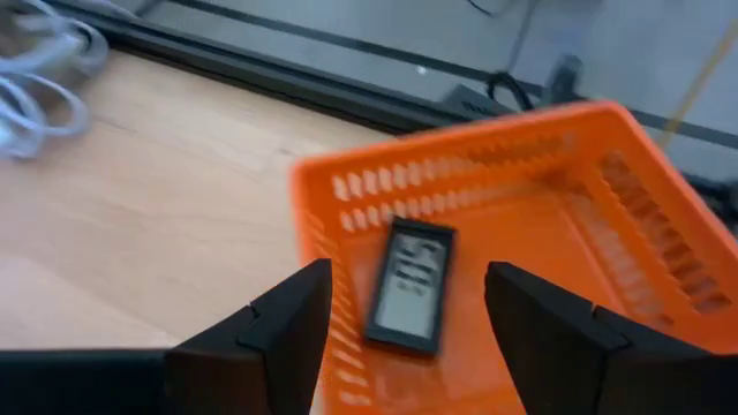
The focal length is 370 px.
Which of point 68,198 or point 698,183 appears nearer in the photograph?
point 698,183

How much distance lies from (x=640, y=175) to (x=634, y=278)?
4.8 centimetres

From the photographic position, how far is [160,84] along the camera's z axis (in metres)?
0.276

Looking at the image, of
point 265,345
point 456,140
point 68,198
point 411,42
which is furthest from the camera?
point 411,42

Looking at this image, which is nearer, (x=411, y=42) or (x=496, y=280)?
(x=496, y=280)

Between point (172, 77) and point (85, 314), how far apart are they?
178mm

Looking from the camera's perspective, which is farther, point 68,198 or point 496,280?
point 68,198

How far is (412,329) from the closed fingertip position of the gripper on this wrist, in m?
0.066

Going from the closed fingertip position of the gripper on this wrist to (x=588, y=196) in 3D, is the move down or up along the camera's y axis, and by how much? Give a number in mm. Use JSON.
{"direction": "up", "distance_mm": 25}

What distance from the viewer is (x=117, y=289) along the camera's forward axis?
197 mm

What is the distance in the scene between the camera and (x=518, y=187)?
0.669 feet

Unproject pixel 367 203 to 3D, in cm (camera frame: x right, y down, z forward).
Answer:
(-0.2, -0.3, 18.3)

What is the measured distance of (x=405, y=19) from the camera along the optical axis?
49.63 inches

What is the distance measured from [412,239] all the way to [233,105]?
169 mm

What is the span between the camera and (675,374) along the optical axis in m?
0.046

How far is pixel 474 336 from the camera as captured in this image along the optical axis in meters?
0.174

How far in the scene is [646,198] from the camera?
0.530 ft

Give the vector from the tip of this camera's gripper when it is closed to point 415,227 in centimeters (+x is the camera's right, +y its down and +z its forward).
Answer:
(1.2, -1.0, 7.8)

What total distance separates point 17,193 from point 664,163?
348mm

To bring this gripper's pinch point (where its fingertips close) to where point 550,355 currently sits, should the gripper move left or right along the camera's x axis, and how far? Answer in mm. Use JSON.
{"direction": "right", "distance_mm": 24}

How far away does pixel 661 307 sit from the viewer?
0.160 m

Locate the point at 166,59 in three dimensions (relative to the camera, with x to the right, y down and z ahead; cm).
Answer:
(-15.7, -11.6, 28.4)

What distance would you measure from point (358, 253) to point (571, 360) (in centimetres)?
13.8

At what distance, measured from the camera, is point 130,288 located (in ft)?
0.648

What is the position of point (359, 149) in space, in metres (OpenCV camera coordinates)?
(-0.005, -0.026, 0.162)

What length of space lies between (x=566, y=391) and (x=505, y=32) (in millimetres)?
1374

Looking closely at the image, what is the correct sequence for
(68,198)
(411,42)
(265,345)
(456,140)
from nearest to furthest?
1. (265,345)
2. (456,140)
3. (68,198)
4. (411,42)
